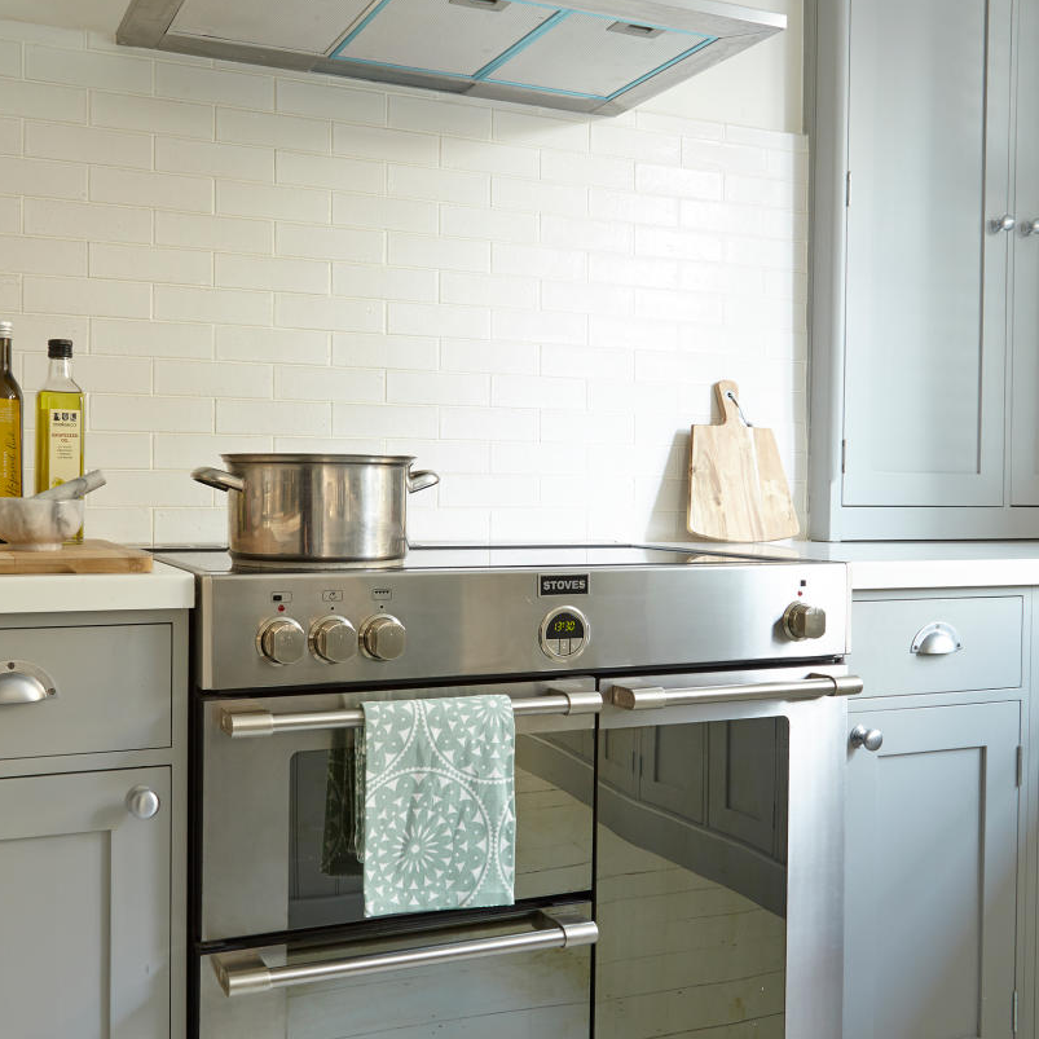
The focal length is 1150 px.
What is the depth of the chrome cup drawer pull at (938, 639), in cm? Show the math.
Edges: (911, 643), (961, 643)
True size ~ 8.9 cm
Apparent size = 961 - 911 = 50 px
Distance from the camera = focal length * true size / apparent size = 1150 * 8.9 / 50 = 204.7 cm
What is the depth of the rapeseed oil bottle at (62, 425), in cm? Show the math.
Edges: (57, 338), (57, 486)
True size ~ 23.6 cm
Apparent size = 486 - 338 = 148 px
Distance from the camera = focal length * true size / apparent size = 1150 * 23.6 / 148 = 183.4 cm
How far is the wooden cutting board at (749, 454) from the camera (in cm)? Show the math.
Edges: (730, 381), (730, 543)
True size ~ 36.5 cm
Apparent size = 543 - 381 = 162 px
Distance from the camera = focal length * true size / apparent size = 1150 * 36.5 / 162 = 259.1 cm
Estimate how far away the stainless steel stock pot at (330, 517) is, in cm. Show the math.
Edges: (192, 478), (439, 478)
True size ~ 35.3 cm
Apparent size = 439 - 192 = 247 px
Distance from the camera = focal length * true size / apparent size = 1150 * 35.3 / 247 = 164.4 cm
